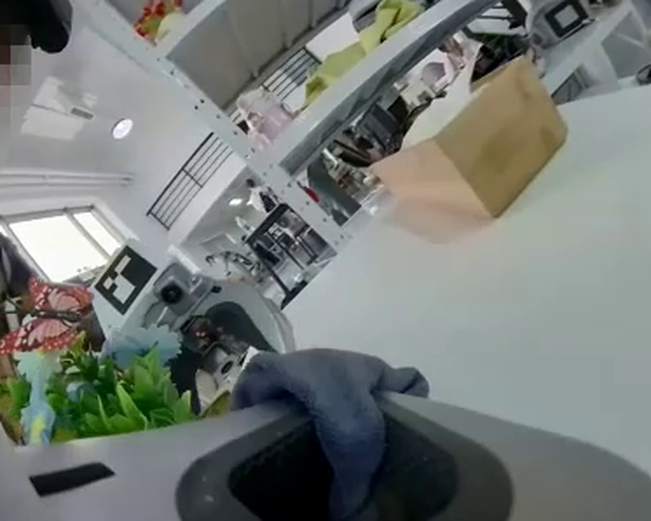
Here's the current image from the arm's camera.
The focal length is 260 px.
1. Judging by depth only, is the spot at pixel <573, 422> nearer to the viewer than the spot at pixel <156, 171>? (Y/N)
Y
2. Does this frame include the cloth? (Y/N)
Y
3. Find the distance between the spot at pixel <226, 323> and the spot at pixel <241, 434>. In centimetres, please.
17.2
